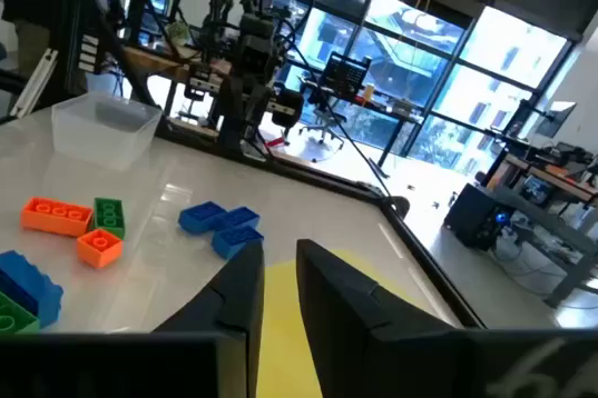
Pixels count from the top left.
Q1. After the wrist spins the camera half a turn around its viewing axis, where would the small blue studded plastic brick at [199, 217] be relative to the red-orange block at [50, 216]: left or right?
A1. left

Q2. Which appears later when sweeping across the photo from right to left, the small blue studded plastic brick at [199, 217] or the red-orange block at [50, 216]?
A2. the red-orange block

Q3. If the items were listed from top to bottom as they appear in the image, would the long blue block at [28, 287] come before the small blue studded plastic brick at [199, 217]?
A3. no

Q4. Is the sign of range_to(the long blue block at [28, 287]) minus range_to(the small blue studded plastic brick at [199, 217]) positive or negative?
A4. negative

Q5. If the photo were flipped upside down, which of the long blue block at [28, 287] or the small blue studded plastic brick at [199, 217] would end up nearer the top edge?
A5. the long blue block

